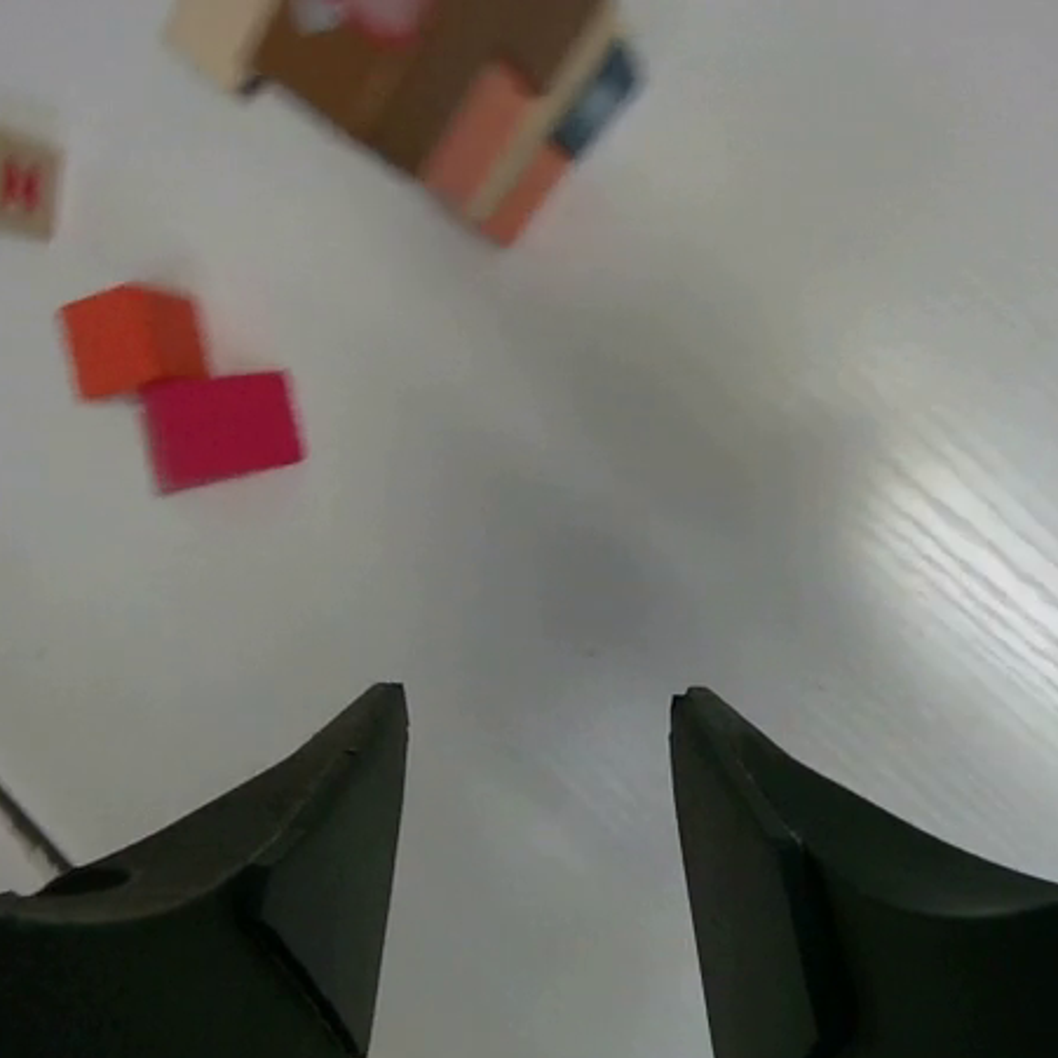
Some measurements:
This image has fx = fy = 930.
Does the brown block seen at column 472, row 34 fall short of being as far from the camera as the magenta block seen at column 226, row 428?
yes
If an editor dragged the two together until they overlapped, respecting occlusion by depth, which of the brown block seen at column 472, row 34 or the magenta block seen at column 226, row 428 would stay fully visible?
the brown block
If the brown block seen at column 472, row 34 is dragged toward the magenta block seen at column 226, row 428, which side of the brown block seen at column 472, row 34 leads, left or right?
left
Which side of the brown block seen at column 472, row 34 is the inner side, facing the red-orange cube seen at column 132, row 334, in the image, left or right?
left
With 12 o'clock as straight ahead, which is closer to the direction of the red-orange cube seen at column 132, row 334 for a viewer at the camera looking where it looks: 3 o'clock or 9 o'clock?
9 o'clock
